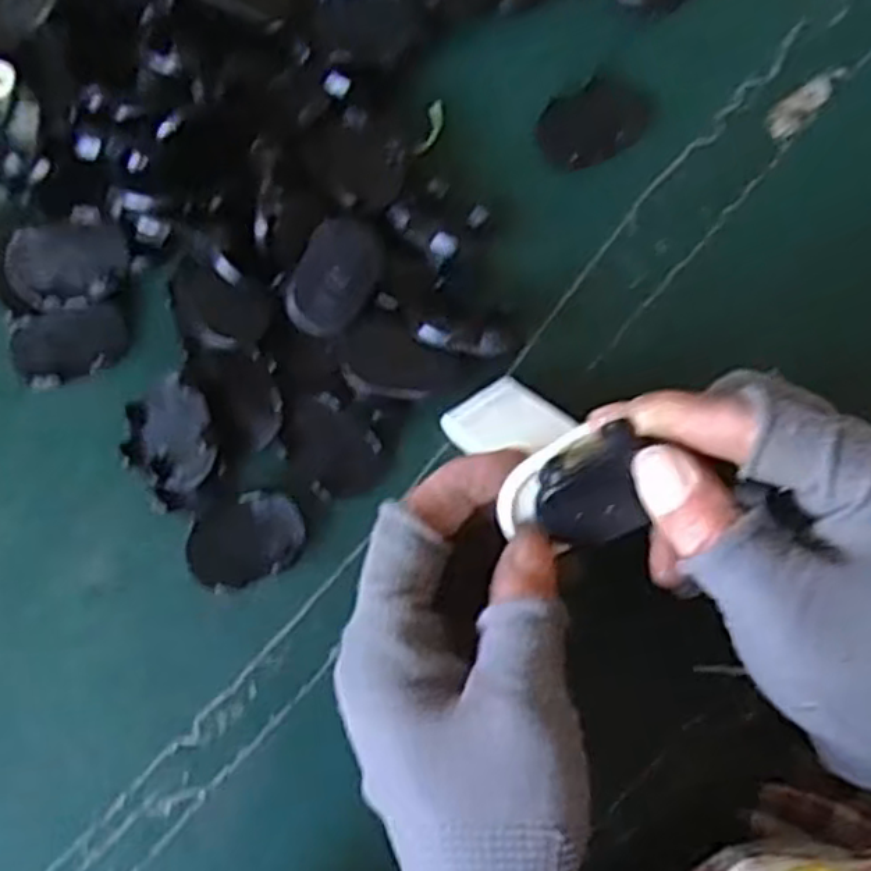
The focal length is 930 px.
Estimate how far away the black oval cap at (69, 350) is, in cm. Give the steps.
Opposite edges: (10, 357), (130, 332)
Actual size ≈ 4.6 cm
Size in pixels = √((130 − 10)² + (357 − 332)²) = 123 px
Depth = focal length × actual size ÷ size in pixels = 930 × 4.6 ÷ 123 = 34.8 cm
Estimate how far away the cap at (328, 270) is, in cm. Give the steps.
Opposite edges: (364, 222), (305, 334)
Actual size ≈ 4.7 cm
Size in pixels = √((364 − 305)² + (334 − 222)²) = 127 px
Depth = focal length × actual size ÷ size in pixels = 930 × 4.7 ÷ 127 = 34.4 cm
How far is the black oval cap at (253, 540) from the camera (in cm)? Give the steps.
Opposite edges: (187, 563), (302, 514)
Actual size ≈ 4.5 cm
Size in pixels = √((302 − 187)² + (563 − 514)²) = 125 px
Depth = focal length × actual size ÷ size in pixels = 930 × 4.5 ÷ 125 = 33.5 cm
